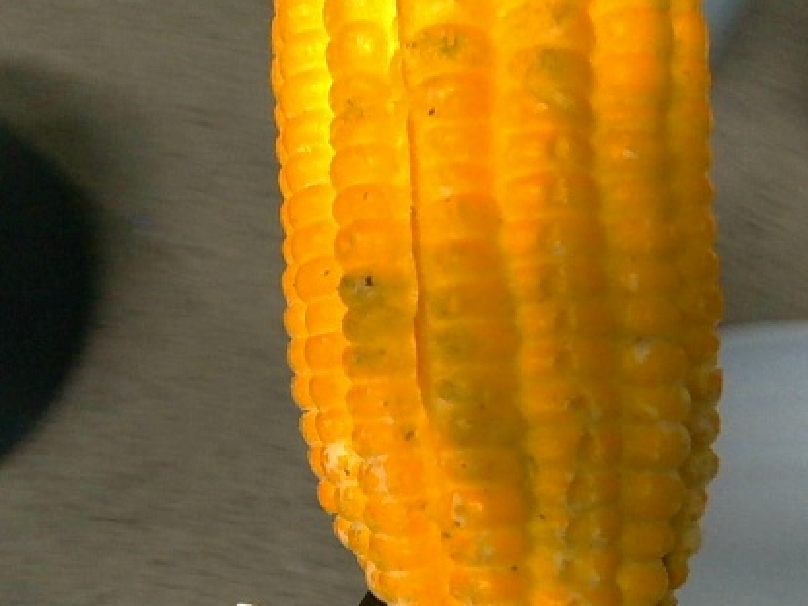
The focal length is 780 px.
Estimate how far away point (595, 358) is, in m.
0.071
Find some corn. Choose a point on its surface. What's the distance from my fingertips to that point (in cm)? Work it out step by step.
Where the fingertips would meet: pixel (483, 562), depth ≈ 10.0 cm
Corn: pixel (492, 115), depth ≈ 7.1 cm
Forward = object depth - fingertip depth = 7.1 - 10.0 = -2.9 cm
Right of the fingertips ≈ -0.1 cm
Down from the fingertips ≈ -4.7 cm
Straight-line distance = √(forward² + right² + down²) = √((-2.9)² + (-0.1)² + (-4.7)²) = 5.5 cm
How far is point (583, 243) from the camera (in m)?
0.071
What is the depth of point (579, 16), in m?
0.071
